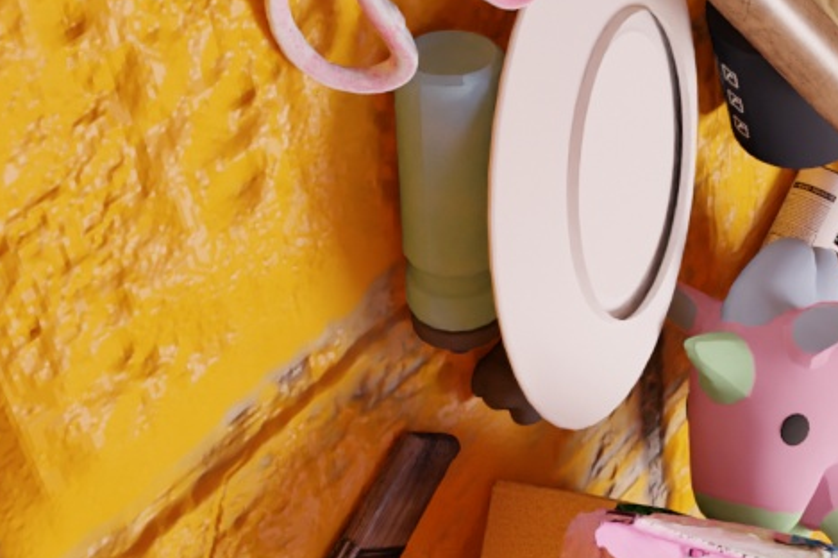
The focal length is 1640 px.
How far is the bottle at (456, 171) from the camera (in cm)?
59.7
